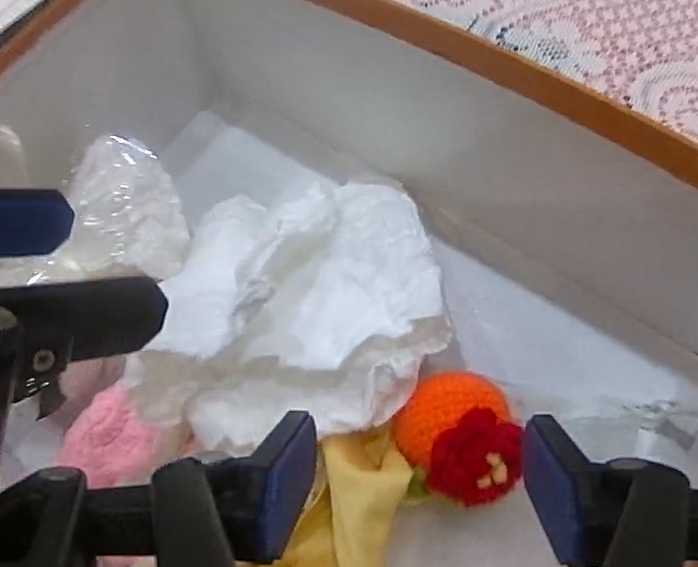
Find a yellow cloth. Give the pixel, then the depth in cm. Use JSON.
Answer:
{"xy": [354, 513], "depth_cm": 23.5}

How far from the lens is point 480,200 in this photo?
0.964 feet

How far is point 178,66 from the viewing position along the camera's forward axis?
1.143 ft

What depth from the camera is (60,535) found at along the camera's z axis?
0.075 m

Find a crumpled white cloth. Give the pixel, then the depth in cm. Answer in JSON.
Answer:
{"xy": [302, 288], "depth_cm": 26.6}

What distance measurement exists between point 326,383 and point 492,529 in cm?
8.3

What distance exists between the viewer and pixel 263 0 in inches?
11.15

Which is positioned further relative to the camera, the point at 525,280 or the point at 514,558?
the point at 525,280

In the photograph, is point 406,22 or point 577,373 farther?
point 577,373

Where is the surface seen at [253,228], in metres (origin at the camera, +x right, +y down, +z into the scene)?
(-0.040, -0.023, 0.290)

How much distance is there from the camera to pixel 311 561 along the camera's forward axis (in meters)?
0.245

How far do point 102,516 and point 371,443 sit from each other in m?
0.171

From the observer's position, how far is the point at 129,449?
25.6 centimetres

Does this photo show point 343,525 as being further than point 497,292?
No

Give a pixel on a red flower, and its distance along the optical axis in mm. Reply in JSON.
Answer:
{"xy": [462, 438], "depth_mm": 229}

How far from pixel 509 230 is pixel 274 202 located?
0.119m

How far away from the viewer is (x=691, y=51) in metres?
0.359

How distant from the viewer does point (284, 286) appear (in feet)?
0.872

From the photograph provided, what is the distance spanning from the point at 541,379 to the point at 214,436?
0.427 feet

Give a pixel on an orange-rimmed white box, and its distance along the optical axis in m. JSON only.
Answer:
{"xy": [528, 72], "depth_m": 0.219}

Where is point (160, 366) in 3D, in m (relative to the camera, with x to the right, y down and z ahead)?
(-0.069, 0.030, 0.248)
